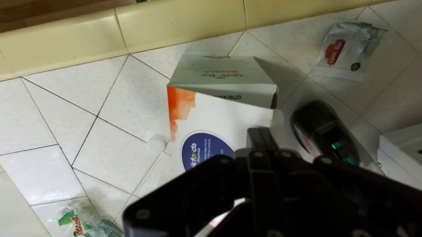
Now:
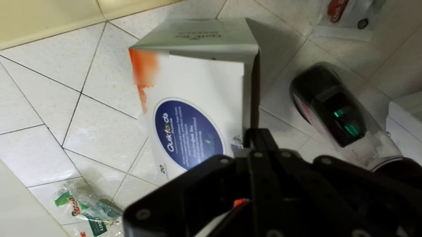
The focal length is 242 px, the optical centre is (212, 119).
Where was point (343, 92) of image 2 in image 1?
[339, 127]
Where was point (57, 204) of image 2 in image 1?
[60, 223]
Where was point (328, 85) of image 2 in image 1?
[326, 119]
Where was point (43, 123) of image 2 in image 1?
[57, 143]
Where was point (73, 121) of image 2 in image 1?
[86, 143]
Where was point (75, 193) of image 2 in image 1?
[79, 213]
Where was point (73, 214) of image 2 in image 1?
[75, 234]
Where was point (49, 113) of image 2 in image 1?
[64, 133]
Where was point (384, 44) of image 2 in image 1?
[374, 84]
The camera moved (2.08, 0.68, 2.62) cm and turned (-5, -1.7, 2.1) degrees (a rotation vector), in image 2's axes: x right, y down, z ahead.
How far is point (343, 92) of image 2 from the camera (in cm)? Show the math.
Same point in image 1: (339, 127)
Lens distortion: small
With the camera's turn undone = (339, 127) rotated by (5, 1.7, -2.1) degrees = (348, 101)
Shift in y = 101 − 92 = 9 px, too small to triangulate
Depth by eye ≈ 24.6 cm
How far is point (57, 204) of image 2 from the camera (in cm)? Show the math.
Same point in image 1: (60, 223)
Lens distortion: small
With the camera's turn undone = (60, 223) rotated by (5, 1.7, -2.1) degrees = (78, 202)
Shift in x = 78 − 57 = 21 px
Pixels from centre = 78 − 212 = -134 px
Depth = (focal length × move right − pixels from centre × move ahead) ÷ shift = (242 × 2.08 − (-134) × 2.62) ÷ 21 = (503.36 − (-351.08)) ÷ 21 = 854.44 ÷ 21 = 40.7 cm
